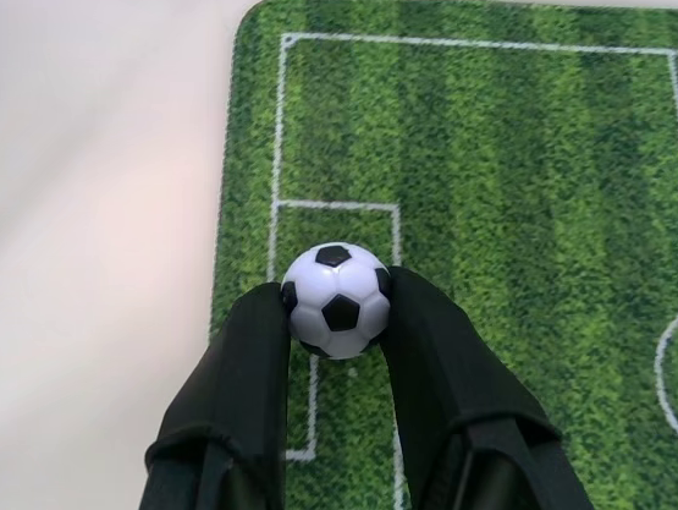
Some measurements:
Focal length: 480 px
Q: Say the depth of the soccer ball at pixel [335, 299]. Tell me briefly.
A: In camera coordinates, the soccer ball at pixel [335, 299] has a depth of 0.086 m.
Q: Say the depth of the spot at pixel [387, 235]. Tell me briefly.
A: In camera coordinates, the spot at pixel [387, 235] has a depth of 0.113 m.
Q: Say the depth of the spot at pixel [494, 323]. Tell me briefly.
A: In camera coordinates, the spot at pixel [494, 323] has a depth of 0.110 m.
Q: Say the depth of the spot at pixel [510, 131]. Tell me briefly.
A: In camera coordinates, the spot at pixel [510, 131] has a depth of 0.122 m.
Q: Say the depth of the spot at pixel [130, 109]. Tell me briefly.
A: In camera coordinates, the spot at pixel [130, 109] has a depth of 0.120 m.
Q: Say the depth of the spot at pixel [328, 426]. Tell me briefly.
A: In camera coordinates, the spot at pixel [328, 426] has a depth of 0.102 m.
